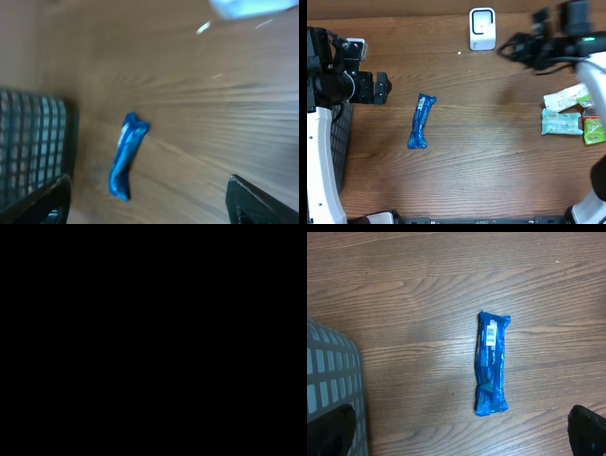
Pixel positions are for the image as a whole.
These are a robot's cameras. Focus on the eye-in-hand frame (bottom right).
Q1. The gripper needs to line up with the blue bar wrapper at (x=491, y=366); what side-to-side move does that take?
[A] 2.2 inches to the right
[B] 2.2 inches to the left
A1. [A]

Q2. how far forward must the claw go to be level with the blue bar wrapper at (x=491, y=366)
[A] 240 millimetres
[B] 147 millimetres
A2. [A]

